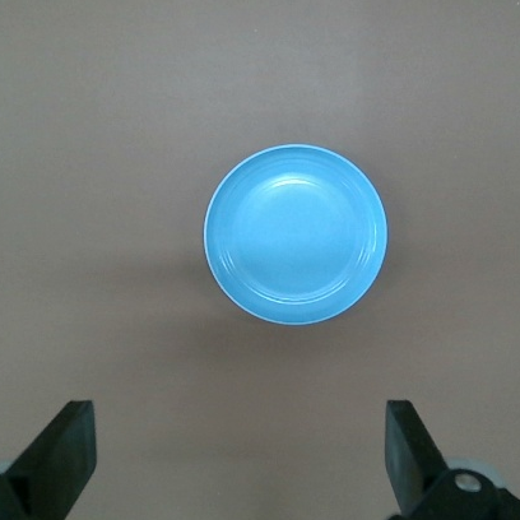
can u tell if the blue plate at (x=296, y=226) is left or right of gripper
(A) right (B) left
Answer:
(A)
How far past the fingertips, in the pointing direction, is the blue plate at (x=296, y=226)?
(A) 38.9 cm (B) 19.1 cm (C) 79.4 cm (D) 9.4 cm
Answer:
(A)
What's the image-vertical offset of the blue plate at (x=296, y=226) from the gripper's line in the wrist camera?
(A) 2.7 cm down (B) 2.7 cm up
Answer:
(B)
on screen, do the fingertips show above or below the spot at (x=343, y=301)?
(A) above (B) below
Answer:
(B)
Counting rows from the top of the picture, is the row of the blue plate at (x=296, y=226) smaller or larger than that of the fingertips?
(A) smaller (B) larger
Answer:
(A)
